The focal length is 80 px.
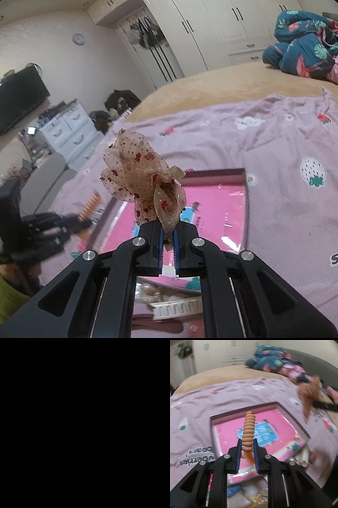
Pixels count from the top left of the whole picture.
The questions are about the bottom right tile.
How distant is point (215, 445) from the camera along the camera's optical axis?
0.682 feet

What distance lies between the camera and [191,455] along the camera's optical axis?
0.18m

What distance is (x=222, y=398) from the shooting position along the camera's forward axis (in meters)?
0.37

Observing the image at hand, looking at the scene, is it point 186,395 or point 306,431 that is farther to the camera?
point 186,395

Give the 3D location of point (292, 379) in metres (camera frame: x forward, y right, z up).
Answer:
(0.752, 0.470, 0.510)

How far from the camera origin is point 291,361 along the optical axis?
942 mm

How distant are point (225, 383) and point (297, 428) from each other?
522 mm

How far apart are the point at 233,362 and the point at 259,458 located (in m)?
2.72

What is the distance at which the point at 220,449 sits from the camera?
0.709 feet

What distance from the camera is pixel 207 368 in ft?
5.30

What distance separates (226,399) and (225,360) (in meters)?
2.34

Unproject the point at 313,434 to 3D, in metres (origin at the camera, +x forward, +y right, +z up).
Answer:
(0.282, 0.271, -0.050)

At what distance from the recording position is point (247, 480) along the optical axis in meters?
0.16

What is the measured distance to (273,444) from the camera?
0.25 m

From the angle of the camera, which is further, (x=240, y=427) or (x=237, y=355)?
(x=237, y=355)

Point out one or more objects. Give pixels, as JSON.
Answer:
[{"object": "peach spiral hair tie", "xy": [248, 429]}]

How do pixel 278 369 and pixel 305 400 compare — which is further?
pixel 278 369

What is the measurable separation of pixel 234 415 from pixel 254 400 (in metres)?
0.15
